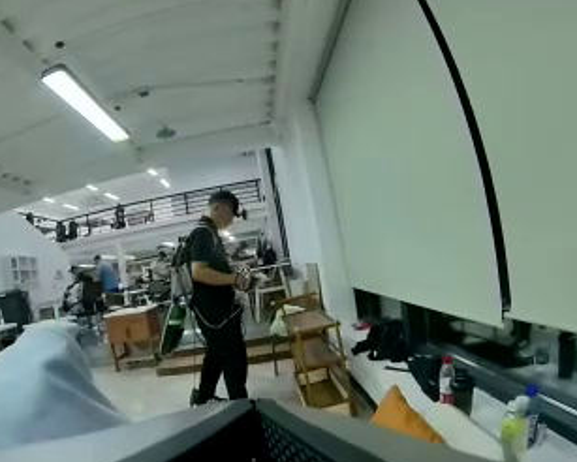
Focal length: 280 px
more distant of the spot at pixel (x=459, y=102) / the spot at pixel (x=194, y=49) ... the spot at pixel (x=194, y=49)
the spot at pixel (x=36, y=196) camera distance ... 11.6 ft
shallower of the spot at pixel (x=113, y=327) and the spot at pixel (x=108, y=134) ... the spot at pixel (x=108, y=134)
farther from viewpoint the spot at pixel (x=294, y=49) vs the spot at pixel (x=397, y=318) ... the spot at pixel (x=397, y=318)
